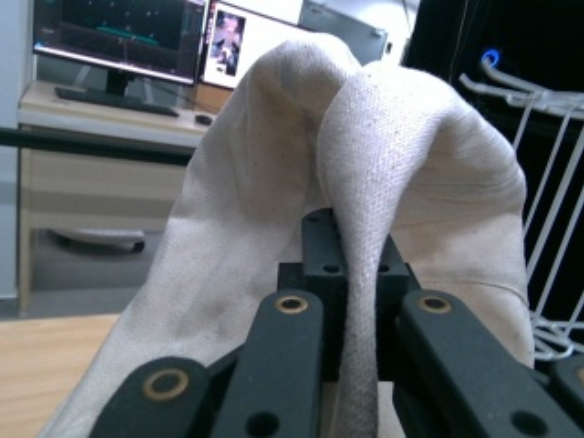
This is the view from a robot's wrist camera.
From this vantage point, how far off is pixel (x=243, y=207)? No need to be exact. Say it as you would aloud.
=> seventeen centimetres
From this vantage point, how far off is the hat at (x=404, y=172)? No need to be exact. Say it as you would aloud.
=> nine centimetres
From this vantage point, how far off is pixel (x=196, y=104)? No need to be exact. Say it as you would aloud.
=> two hundred seven centimetres
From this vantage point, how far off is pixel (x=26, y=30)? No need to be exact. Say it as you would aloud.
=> one hundred thirty-one centimetres
